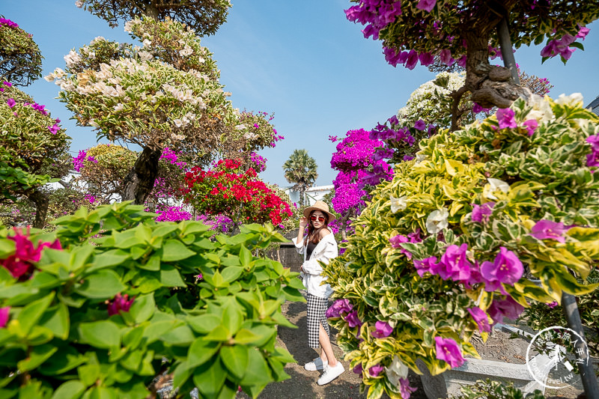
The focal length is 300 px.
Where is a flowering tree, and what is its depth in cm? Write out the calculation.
Location: (156, 99)
Endpoints: (66, 61), (268, 144)
Size in the image = √((268 − 66)² + (144 − 61)²) = 218 px
True size ≈ 218.2 cm
Distance = focal length × true size / size in the image = 300 × 218.2 / 218 = 300.3 cm
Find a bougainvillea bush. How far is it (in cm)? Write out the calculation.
Location: (234, 195)
Endpoints: (185, 178), (291, 213)
Size in the image = √((291 − 185)² + (213 − 178)²) = 112 px
True size ≈ 171.0 cm
Distance = focal length × true size / size in the image = 300 × 171.0 / 112 = 458.0 cm
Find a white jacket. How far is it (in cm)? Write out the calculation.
Location: (315, 266)
Endpoints: (314, 295), (324, 236)
Size in the image = √((324 − 314)² + (295 − 236)²) = 60 px
True size ≈ 58.7 cm
Distance = focal length × true size / size in the image = 300 × 58.7 / 60 = 293.5 cm
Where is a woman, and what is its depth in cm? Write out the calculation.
Location: (314, 289)
Endpoints: (314, 203), (323, 383)
Size in the image = √((323 − 314)² + (383 − 203)²) = 180 px
True size ≈ 175.9 cm
Distance = focal length × true size / size in the image = 300 × 175.9 / 180 = 293.2 cm
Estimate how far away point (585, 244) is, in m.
1.094
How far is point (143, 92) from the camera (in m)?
2.716
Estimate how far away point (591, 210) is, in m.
1.138
